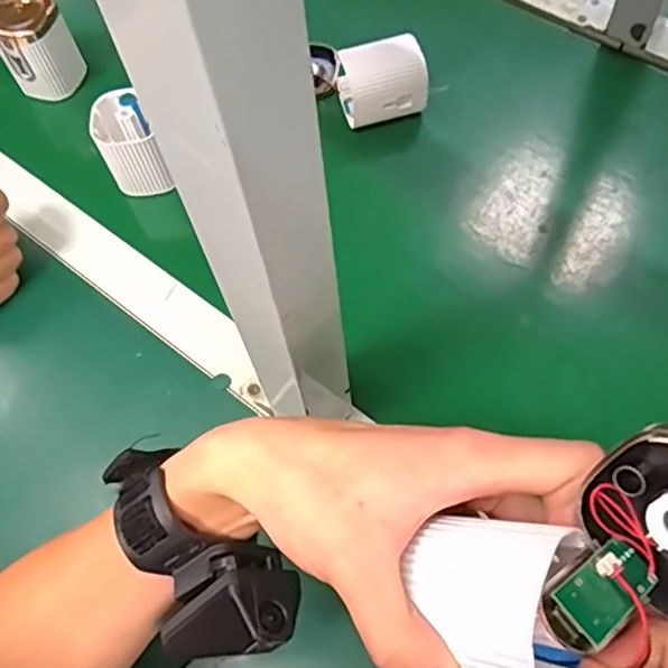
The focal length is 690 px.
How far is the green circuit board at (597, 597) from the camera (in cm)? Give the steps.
Endpoints: (639, 552), (555, 637)
Real size ≈ 3.5 cm
Apparent size = sqrt((639 - 555)^2 + (637 - 552)^2) = 120 px
Distance = focal length * real size / apparent size = 690 * 3.5 / 120 = 20.1 cm
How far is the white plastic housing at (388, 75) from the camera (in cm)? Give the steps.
Endpoints: (336, 90), (427, 66)
Real size ≈ 7.6 cm
Apparent size = sqrt((427 - 336)^2 + (90 - 66)^2) = 94 px
Distance = focal length * real size / apparent size = 690 * 7.6 / 94 = 55.8 cm
